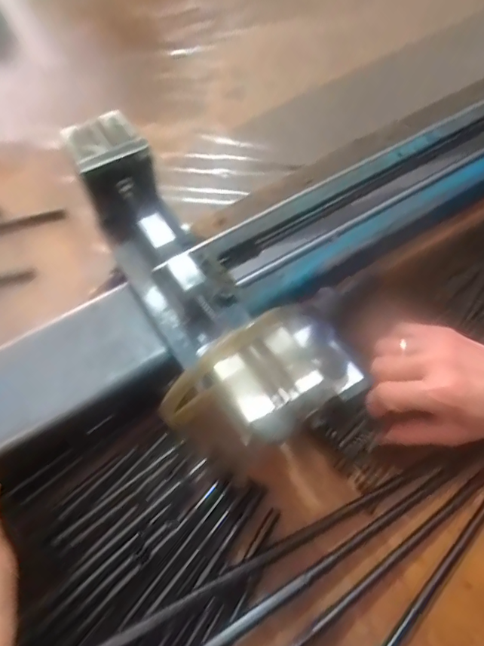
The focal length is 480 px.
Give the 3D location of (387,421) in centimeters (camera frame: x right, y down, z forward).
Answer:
(11.1, 7.5, 36.6)

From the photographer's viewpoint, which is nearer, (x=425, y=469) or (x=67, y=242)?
(x=425, y=469)

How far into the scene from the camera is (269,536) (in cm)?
37.1

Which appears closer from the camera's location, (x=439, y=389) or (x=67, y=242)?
(x=439, y=389)

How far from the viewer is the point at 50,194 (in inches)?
20.80

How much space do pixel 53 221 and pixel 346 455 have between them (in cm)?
38.4

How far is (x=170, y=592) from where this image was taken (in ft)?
1.164

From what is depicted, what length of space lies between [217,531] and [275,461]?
7.1cm

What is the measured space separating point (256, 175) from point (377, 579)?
1.381 ft

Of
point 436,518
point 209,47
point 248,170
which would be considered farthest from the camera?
point 209,47

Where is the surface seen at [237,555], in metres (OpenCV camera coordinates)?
(-0.003, 0.179, 0.368)

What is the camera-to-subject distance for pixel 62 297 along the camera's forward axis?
462mm

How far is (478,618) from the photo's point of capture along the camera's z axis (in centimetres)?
33.4

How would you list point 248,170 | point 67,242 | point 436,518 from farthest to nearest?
point 248,170
point 67,242
point 436,518

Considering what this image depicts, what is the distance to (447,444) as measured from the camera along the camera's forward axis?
36.4 cm

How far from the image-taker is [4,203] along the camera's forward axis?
53.6 cm

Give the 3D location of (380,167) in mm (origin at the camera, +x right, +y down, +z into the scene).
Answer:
(132, -148, 456)

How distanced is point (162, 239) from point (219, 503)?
0.212 m

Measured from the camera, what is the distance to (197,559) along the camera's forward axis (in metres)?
0.368

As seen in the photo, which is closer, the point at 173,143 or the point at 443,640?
the point at 443,640

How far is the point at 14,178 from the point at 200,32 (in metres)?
0.410

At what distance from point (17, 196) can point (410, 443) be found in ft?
1.567

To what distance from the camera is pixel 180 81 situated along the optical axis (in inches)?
25.64
